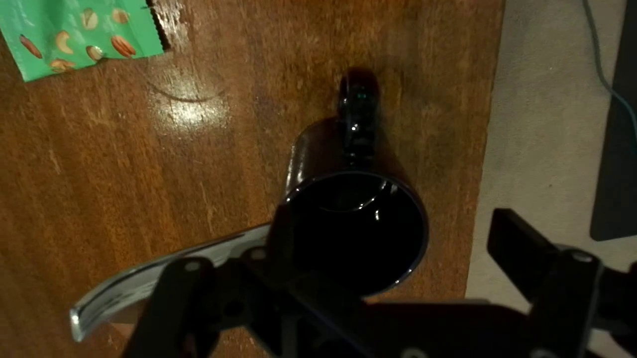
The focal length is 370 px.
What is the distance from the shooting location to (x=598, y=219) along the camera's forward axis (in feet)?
3.898

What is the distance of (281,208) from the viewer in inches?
5.99

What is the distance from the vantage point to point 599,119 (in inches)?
41.16

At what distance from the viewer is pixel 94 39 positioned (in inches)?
8.83

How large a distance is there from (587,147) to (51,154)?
4.206ft

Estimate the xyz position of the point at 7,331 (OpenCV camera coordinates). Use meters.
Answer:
(-0.296, 0.143, 0.345)

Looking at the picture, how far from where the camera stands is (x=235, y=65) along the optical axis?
0.802 feet

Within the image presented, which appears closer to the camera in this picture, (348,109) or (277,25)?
(348,109)

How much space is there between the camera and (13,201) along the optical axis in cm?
28.6

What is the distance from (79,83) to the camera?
248 mm

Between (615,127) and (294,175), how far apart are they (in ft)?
4.023

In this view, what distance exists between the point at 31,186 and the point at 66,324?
145mm

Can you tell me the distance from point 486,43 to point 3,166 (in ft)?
1.170

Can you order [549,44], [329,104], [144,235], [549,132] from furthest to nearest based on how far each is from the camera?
[549,132]
[549,44]
[144,235]
[329,104]

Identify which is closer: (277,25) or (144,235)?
(277,25)

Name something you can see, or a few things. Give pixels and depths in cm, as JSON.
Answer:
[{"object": "silvery utensil", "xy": [135, 278], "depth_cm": 12.7}]

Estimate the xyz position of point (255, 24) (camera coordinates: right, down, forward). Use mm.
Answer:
(-42, -100, 233)

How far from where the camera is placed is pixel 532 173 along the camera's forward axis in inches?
44.09
